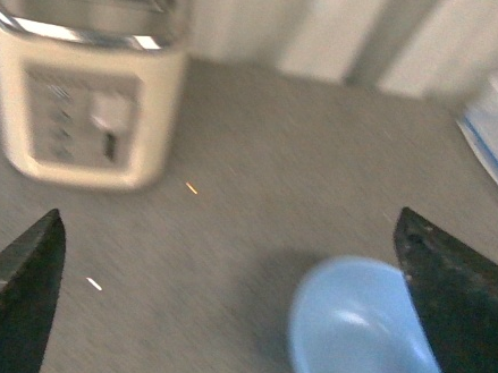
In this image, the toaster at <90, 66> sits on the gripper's left.
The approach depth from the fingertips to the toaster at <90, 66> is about 26.0 centimeters.
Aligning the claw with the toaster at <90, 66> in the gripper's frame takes 8.3 centimeters to the left and 6.8 centimeters down.
